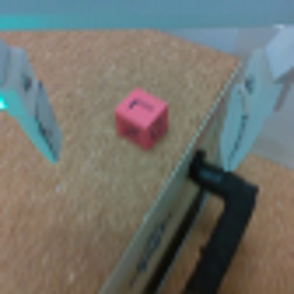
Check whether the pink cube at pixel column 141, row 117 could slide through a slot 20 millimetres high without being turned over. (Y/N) N
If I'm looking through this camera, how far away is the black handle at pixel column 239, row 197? Approximately 384 millimetres
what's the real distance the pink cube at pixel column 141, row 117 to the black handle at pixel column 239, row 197 Approximately 145 millimetres
